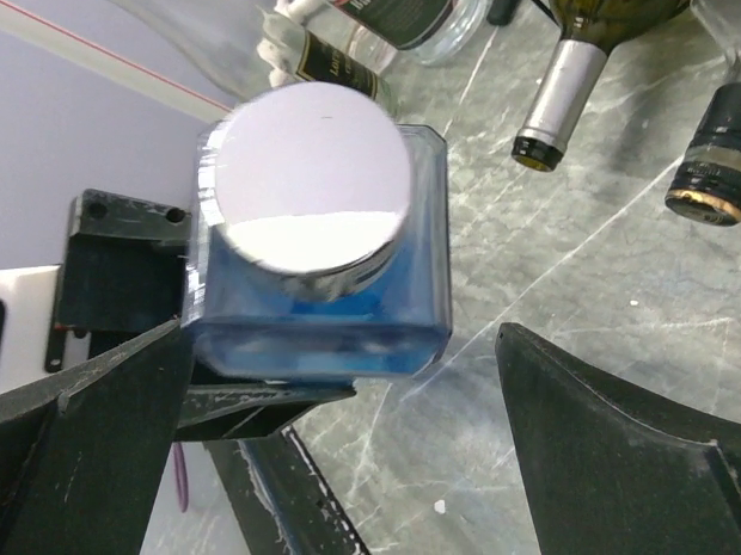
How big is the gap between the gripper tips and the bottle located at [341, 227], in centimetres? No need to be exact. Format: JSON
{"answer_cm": 7}

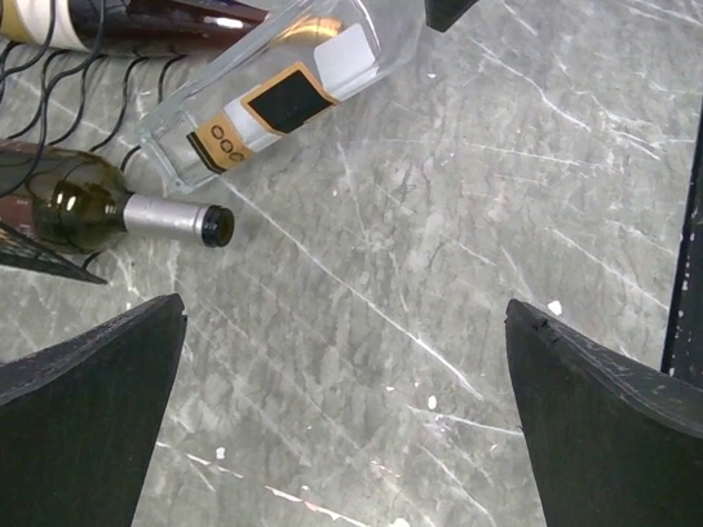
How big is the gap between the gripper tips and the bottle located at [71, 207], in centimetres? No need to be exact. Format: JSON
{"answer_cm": 30}

